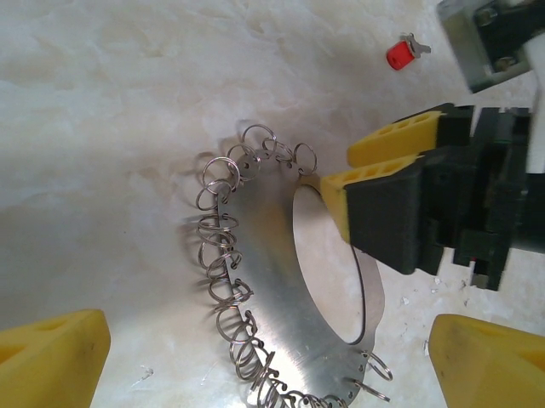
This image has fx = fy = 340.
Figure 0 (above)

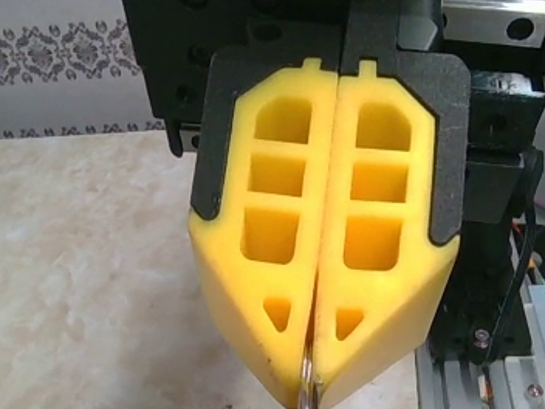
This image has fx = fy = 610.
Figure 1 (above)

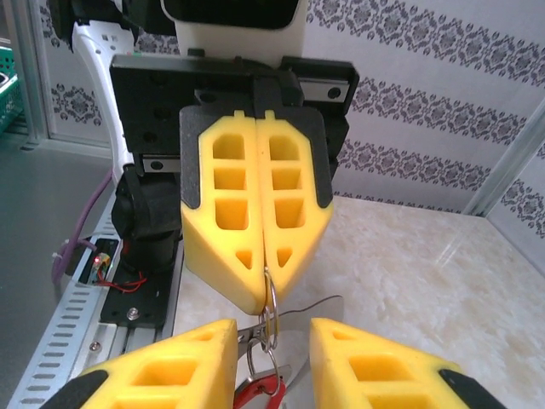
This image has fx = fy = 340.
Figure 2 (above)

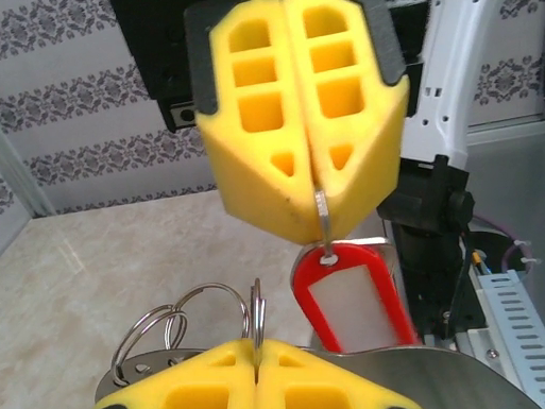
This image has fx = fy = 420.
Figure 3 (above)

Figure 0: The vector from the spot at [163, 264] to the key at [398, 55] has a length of 306 millimeters.
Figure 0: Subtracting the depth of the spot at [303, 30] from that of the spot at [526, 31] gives -155 millimeters.
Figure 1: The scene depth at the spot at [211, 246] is 112 millimeters.
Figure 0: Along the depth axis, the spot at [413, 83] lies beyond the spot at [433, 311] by 65 millimeters.
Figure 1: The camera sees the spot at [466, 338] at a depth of 413 millimeters.
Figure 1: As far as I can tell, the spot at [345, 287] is 107 millimeters from the camera.
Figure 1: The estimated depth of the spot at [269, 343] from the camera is 104 millimeters.
